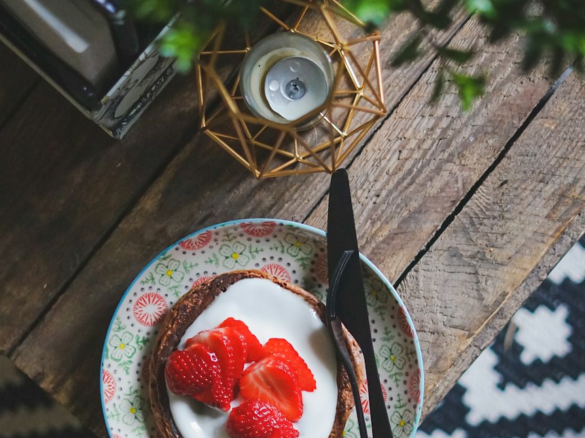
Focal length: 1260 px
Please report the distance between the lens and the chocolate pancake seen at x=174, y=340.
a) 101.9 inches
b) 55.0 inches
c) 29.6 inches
c
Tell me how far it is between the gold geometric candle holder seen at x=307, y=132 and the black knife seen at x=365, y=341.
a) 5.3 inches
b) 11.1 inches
a
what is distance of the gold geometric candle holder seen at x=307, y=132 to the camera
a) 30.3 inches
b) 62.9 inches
a
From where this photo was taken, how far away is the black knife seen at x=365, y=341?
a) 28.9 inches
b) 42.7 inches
a
